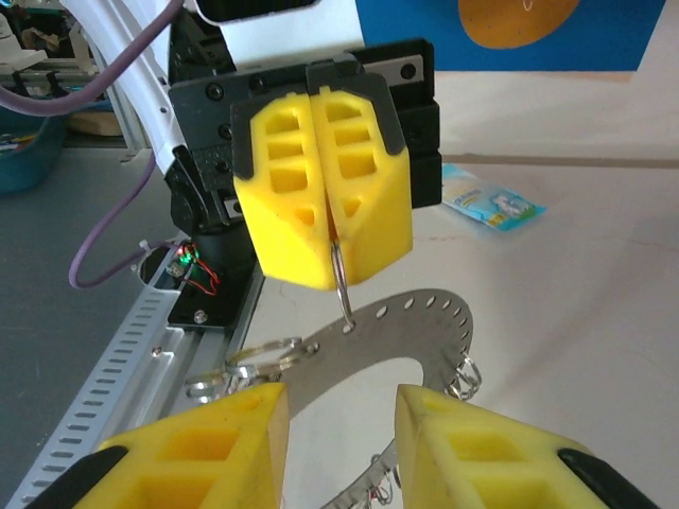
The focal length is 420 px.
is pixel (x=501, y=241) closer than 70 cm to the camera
Yes.
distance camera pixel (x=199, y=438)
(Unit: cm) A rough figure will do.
~7 cm.
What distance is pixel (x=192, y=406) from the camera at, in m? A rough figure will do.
~0.35 m.
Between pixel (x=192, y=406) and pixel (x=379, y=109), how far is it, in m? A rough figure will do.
~0.31 m.
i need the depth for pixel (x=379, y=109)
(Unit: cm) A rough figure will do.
~13 cm.
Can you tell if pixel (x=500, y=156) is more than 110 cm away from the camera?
No.
